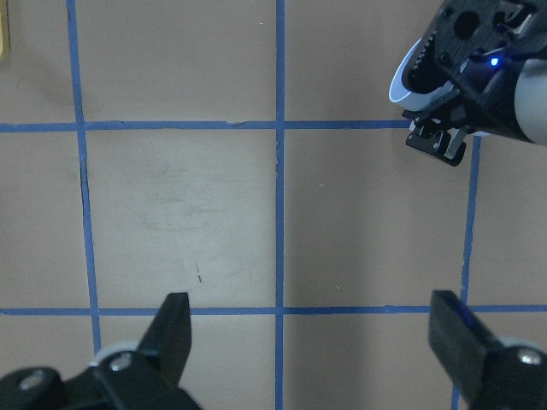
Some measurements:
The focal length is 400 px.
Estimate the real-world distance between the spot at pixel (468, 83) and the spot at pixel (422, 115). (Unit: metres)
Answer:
0.08 metres
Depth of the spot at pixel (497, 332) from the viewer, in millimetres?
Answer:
528 millimetres
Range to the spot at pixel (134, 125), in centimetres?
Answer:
48 centimetres
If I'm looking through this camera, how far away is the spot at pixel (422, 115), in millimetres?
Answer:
348 millimetres
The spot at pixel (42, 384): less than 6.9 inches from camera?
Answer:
yep
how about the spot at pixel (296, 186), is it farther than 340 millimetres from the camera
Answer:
yep
